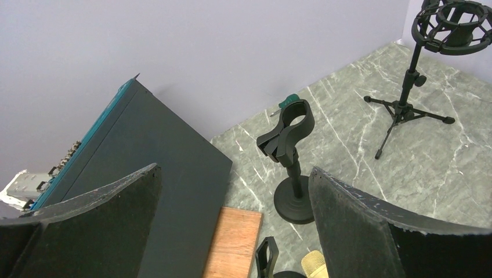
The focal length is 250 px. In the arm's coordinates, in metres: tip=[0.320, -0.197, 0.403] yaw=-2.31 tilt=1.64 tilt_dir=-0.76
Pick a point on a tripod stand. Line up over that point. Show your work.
Tripod stand: pixel (452, 26)
Going straight down, the gripper lands at: (272, 254)
Error right in the image ≈ 0.256 m
Error up in the image ≈ 0.231 m
Image right, in the arm's axes = (cos(yaw), sin(yaw)) = (cos(-2.31), sin(-2.31)) = (-0.674, -0.739)
Image up, in the arm's axes = (-sin(yaw), cos(yaw)) = (0.739, -0.674)
Move = error right × image right + error up × image up = 0.256 × (-0.674, -0.739) + 0.231 × (0.739, -0.674) = (-0.002, -0.345) m
New position = tip + move = (0.320, -0.197) + (-0.002, -0.345) = (0.318, -0.542) m
Length of the move = √((-0.002)² + (-0.345)²) = 0.345 m
Lined up before moving (within 0.02 m)? 0.345 ≥ 0.02, so no
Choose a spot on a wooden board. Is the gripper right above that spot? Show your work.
Wooden board: pixel (235, 244)
Going straight down, the gripper lands at: (272, 254)
Error right in the image ≈ -0.104 m
Error up in the image ≈ 0.100 m
Image right, in the arm's axes = (cos(yaw), sin(yaw)) = (cos(-2.31), sin(-2.31)) = (-0.674, -0.739)
Image up, in the arm's axes = (-sin(yaw), cos(yaw)) = (0.739, -0.674)
Move = error right × image right + error up × image up = -0.104 × (-0.674, -0.739) + 0.100 × (0.739, -0.674) = (0.144, 0.009) m
New position = tip + move = (0.320, -0.197) + (0.144, 0.009) = (0.464, -0.188) m
Length of the move = √(0.144² + 0.009²) = 0.144 m
Lined up (within 0.02 m)? 0.144 ≥ 0.02, so no
